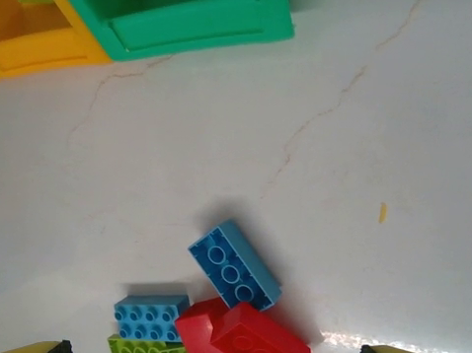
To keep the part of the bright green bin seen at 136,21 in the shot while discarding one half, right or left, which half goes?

right

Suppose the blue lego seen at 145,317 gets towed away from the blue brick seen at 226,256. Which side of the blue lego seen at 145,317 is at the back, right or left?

right

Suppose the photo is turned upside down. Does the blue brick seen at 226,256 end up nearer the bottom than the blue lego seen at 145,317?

yes

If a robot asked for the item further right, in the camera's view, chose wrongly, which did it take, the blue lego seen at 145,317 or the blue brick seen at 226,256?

the blue lego

